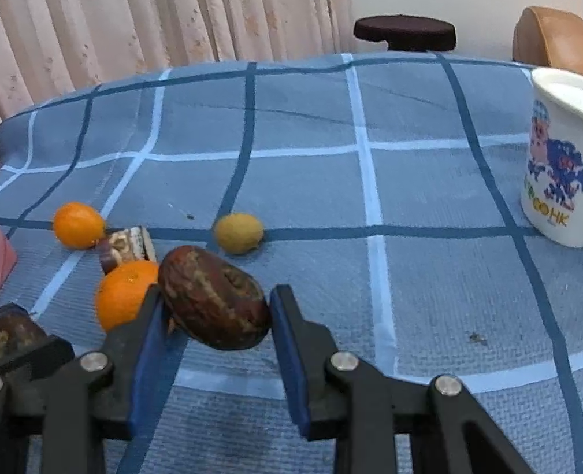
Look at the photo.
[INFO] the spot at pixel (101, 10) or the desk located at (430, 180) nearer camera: The desk located at (430, 180)
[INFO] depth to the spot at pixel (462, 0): 171.7 cm
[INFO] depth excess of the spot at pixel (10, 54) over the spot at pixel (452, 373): 55.5 cm
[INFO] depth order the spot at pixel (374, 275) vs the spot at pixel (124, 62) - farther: The spot at pixel (124, 62)
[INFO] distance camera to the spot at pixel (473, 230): 21.5 cm
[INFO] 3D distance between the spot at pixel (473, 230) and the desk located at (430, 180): 5.7 cm
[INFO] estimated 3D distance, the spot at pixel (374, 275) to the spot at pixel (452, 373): 7.1 cm
